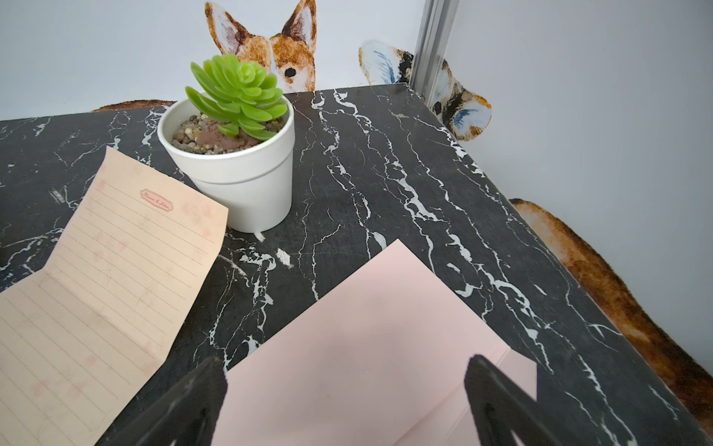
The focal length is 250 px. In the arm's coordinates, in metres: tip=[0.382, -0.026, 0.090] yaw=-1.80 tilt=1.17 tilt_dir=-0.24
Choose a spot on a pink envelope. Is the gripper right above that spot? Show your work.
Pink envelope: at (355, 377)
Where the gripper would land: (343, 400)
Gap right in the image ≈ 0.007 m
Gap up in the image ≈ 0.012 m
Image right, in the arm's axes = (cos(yaw), sin(yaw)) = (cos(-1.80), sin(-1.80)) = (-0.227, -0.974)
Image up, in the arm's axes = (-sin(yaw), cos(yaw)) = (0.974, -0.227)
Move = gap right * image right + gap up * image up = 0.007 * (-0.227, -0.974) + 0.012 * (0.974, -0.227) = (0.010, -0.010) m
Goal = tip + move = (0.382, -0.026) + (0.010, -0.010) = (0.392, -0.036) m
Length of the move = sqrt(0.010^2 + (-0.010)^2) = 0.014 m
Lined up (within 0.02 m)? 0.014 < 0.02, so yes
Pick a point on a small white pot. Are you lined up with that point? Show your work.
Small white pot: at (246, 178)
Where the gripper would land: (343, 400)
Gap right in the image ≈ -0.069 m
Gap up in the image ≈ 0.107 m
Image right, in the arm's axes = (cos(yaw), sin(yaw)) = (cos(-1.80), sin(-1.80)) = (-0.227, -0.974)
Image up, in the arm's axes = (-sin(yaw), cos(yaw)) = (0.974, -0.227)
Move = gap right * image right + gap up * image up = -0.069 * (-0.227, -0.974) + 0.107 * (0.974, -0.227) = (0.120, 0.043) m
Goal = tip + move = (0.382, -0.026) + (0.120, 0.043) = (0.502, 0.017) m
Length of the move = sqrt(0.120^2 + 0.043^2) = 0.127 m
Lined up (within 0.02 m)? 0.127 >= 0.02, so no
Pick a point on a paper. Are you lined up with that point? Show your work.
Paper: at (93, 316)
Where the gripper would land: (343, 400)
Gap right in the image ≈ -0.176 m
Gap up in the image ≈ 0.042 m
Image right, in the arm's axes = (cos(yaw), sin(yaw)) = (cos(-1.80), sin(-1.80)) = (-0.227, -0.974)
Image up, in the arm's axes = (-sin(yaw), cos(yaw)) = (0.974, -0.227)
Move = gap right * image right + gap up * image up = -0.176 * (-0.227, -0.974) + 0.042 * (0.974, -0.227) = (0.081, 0.162) m
Goal = tip + move = (0.382, -0.026) + (0.081, 0.162) = (0.463, 0.136) m
Length of the move = sqrt(0.081^2 + 0.162^2) = 0.181 m
Lined up (within 0.02 m)? 0.181 >= 0.02, so no
